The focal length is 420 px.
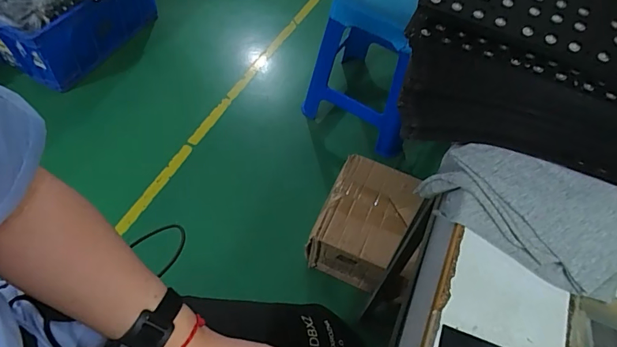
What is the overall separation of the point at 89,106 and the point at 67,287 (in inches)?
58.29

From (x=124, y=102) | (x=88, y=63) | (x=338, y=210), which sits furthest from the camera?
(x=124, y=102)

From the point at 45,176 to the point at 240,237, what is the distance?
103.5 cm

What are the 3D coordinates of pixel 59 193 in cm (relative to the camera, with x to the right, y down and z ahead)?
(-22.2, 1.8, 37.4)

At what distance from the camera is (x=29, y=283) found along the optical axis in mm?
375

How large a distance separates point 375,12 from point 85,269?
3.313ft

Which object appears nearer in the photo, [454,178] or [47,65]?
[454,178]

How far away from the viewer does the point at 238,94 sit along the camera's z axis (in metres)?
1.537

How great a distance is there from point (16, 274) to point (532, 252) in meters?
0.428

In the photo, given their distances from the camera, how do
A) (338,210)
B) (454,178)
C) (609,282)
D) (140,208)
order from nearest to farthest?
(609,282)
(454,178)
(338,210)
(140,208)

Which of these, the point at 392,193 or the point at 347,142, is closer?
the point at 392,193

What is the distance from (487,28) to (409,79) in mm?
78

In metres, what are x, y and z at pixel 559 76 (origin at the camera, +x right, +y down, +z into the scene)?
(0.215, -0.083, 0.360)

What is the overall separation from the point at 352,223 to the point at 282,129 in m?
0.569

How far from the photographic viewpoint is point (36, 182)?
35.8cm

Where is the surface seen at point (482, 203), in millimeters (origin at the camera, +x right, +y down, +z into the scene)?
(136, 24, 328)

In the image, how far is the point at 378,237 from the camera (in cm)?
105.9

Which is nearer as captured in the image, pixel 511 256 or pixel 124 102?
pixel 511 256

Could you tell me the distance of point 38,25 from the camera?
1.257m

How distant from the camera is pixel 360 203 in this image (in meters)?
1.105

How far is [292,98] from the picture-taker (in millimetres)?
1585

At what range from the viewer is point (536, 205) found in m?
0.324

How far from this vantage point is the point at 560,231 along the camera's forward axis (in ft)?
1.025
